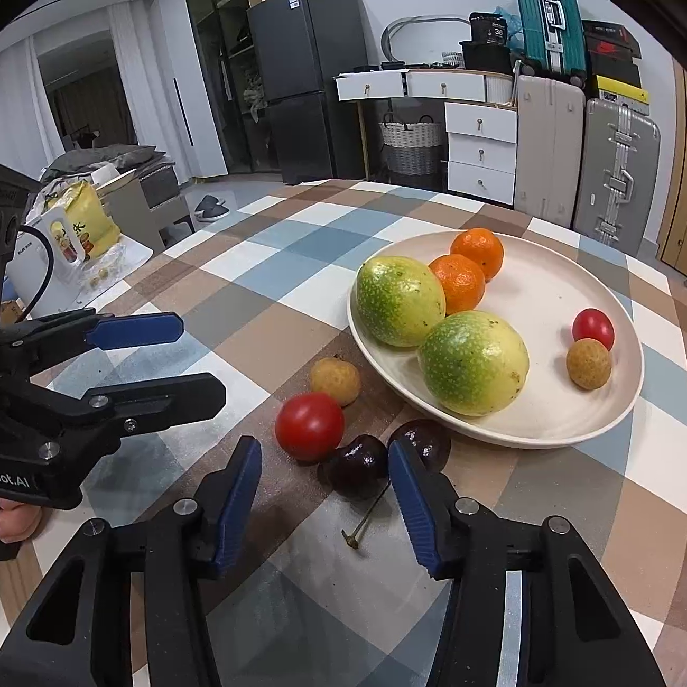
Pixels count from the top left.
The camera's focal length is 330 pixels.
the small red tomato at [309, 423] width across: 3.1 cm
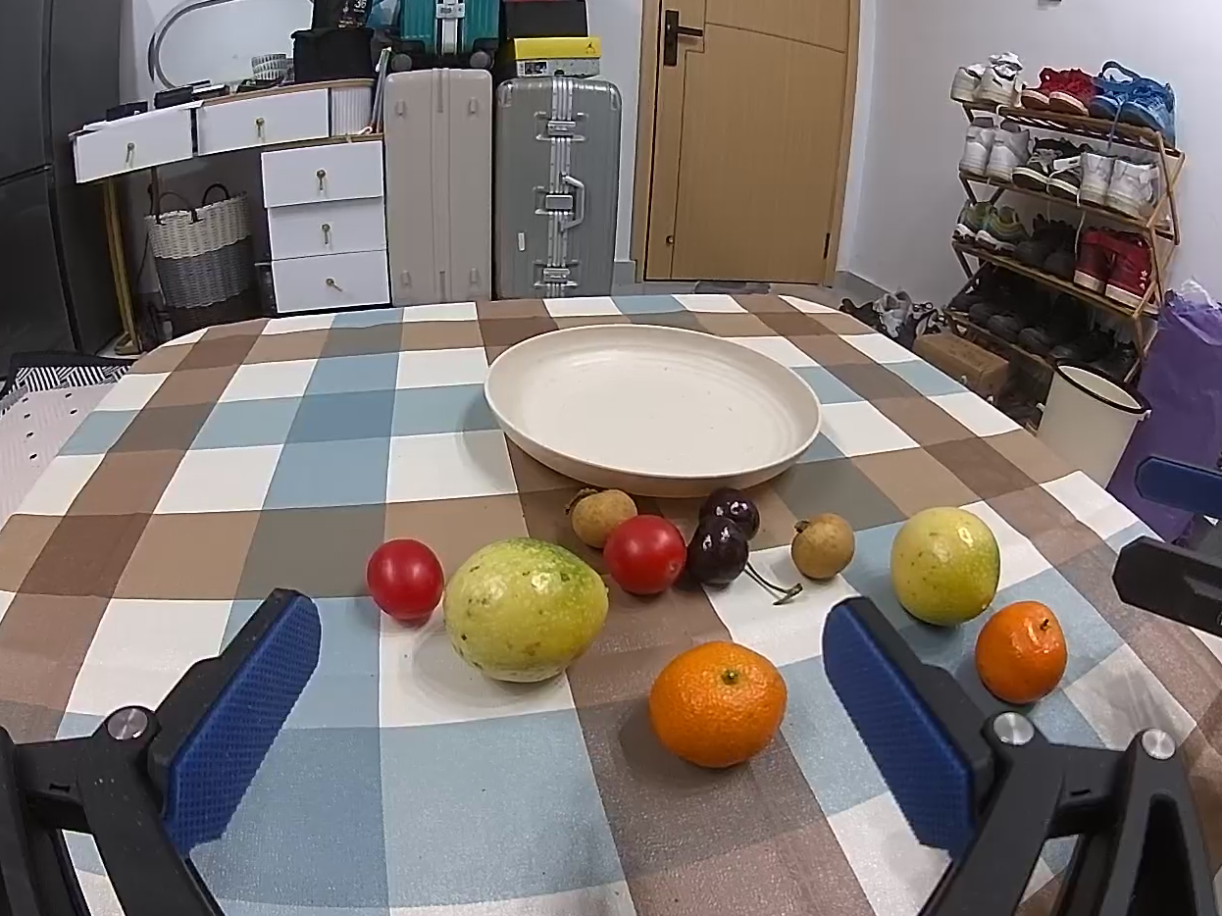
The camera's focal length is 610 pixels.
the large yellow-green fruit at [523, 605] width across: 4.6 cm
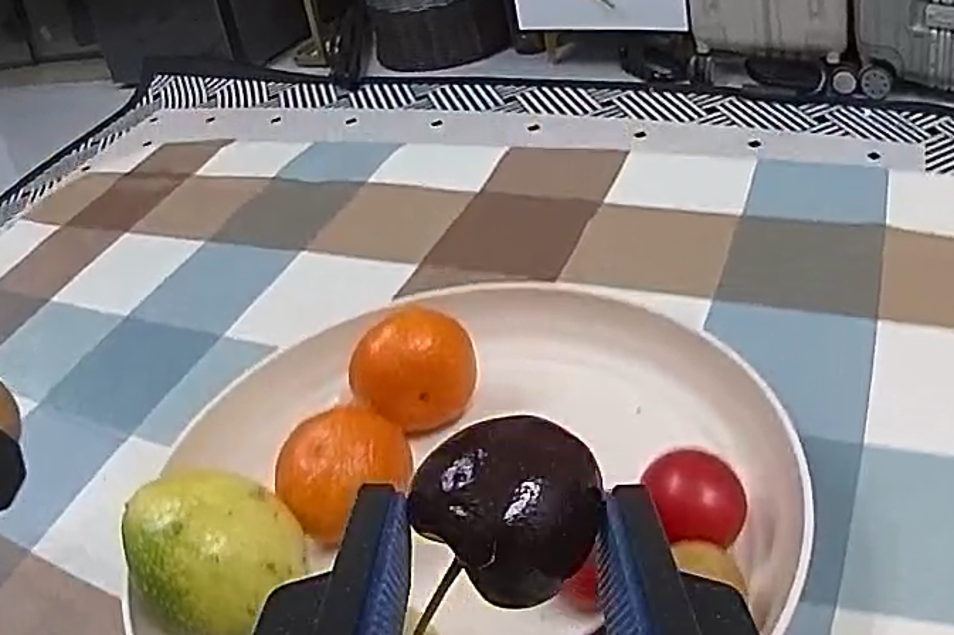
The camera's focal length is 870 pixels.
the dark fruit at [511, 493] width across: 2.5 cm
